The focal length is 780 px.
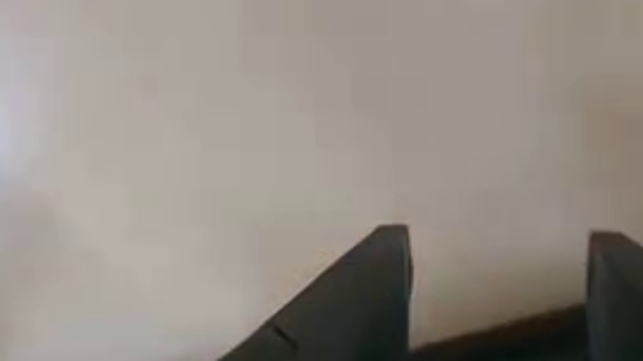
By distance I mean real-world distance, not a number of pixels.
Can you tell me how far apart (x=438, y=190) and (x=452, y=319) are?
2.44 inches

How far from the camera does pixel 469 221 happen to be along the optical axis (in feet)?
0.72

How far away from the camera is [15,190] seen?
21.9 cm

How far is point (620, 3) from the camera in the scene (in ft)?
0.54

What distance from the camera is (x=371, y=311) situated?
0.08 metres

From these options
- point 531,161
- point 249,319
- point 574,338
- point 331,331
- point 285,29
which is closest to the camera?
point 331,331

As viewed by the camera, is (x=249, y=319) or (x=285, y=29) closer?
(x=285, y=29)

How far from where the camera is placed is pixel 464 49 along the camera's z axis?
0.580ft

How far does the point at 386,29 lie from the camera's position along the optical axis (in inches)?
6.86

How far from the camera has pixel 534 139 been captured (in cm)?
19.5

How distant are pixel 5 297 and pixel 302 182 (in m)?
0.11

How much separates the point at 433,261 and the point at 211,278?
0.219 feet

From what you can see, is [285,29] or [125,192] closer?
[285,29]

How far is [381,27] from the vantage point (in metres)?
0.17

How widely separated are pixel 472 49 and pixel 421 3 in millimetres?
17

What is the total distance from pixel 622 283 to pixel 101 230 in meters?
0.17

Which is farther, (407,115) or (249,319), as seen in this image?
(249,319)

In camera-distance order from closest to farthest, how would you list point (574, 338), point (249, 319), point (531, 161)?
1. point (531, 161)
2. point (574, 338)
3. point (249, 319)

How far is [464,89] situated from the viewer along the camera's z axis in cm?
18.5

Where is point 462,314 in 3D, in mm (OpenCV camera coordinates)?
(46, 43, 252)

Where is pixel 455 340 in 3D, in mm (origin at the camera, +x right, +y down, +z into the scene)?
(46, 53, 261)

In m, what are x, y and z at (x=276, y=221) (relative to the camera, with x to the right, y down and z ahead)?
(-0.012, 0.011, 0.224)

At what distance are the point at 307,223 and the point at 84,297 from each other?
0.08m
